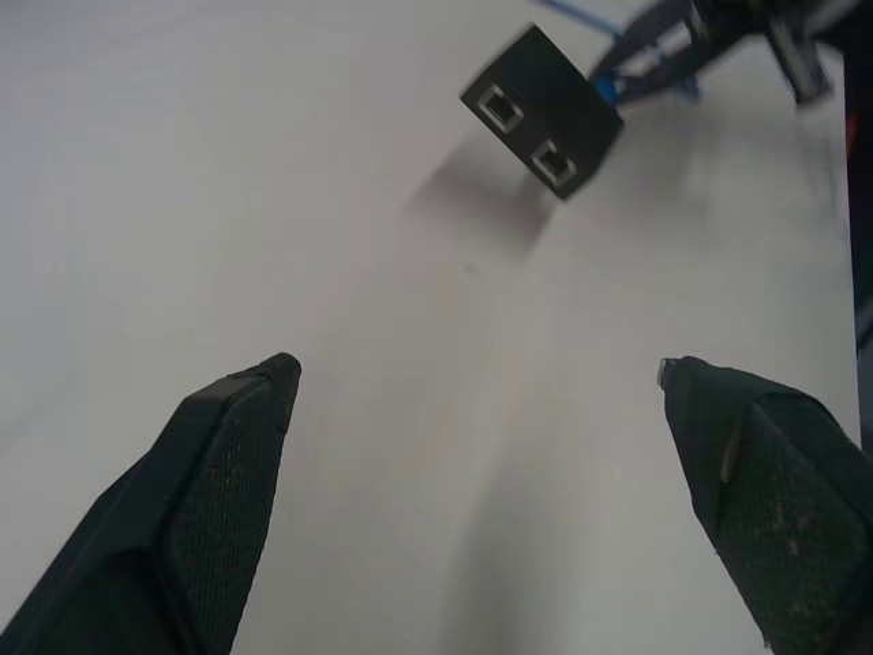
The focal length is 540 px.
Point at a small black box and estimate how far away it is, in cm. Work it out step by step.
Location: (532, 96)
Edges: (495, 59), (599, 163)
Apparent size = sqrt((599 - 495)**2 + (163 - 59)**2) = 147 px
True size ~ 6.0 cm
Distance = focal length * true size / apparent size = 540 * 6.0 / 147 = 22.0 cm
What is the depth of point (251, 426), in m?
0.08
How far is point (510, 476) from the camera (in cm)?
17.9
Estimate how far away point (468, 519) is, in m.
0.17
